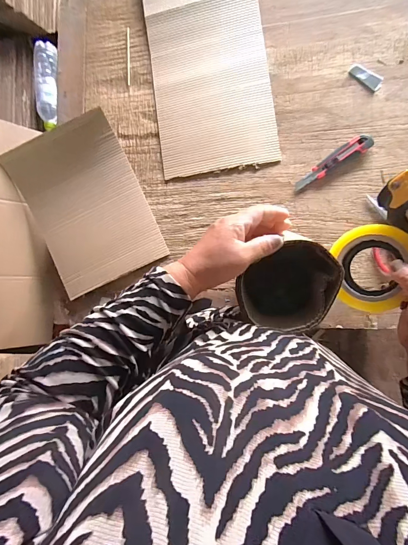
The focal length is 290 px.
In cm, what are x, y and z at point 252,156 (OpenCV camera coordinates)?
(11.6, -27.6, 69.4)

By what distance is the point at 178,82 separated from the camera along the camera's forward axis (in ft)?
2.408

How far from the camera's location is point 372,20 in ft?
2.171

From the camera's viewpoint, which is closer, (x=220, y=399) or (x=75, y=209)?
(x=220, y=399)

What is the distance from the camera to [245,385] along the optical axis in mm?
195

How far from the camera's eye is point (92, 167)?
735 millimetres

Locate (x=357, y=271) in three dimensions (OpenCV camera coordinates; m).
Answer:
(0.342, -0.001, 0.649)

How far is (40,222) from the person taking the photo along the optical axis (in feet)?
2.435

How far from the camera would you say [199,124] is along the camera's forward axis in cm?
73.0

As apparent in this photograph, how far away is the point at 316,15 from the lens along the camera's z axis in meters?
0.680

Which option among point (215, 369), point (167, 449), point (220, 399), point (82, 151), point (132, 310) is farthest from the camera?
point (82, 151)

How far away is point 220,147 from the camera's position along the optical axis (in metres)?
0.715

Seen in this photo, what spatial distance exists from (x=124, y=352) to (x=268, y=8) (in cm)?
83.3

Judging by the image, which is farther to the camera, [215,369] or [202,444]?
[215,369]

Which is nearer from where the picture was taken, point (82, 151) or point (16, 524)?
point (16, 524)

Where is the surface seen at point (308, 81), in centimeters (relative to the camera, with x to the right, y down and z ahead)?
(24.1, -44.3, 67.8)

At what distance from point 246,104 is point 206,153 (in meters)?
0.147

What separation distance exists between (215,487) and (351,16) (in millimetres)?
933

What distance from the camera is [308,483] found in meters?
0.152

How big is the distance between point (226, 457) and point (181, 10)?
37.37 inches

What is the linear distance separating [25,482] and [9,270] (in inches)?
27.86

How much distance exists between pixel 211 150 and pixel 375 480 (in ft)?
2.298

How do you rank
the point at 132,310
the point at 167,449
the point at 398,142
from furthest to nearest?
the point at 398,142
the point at 132,310
the point at 167,449
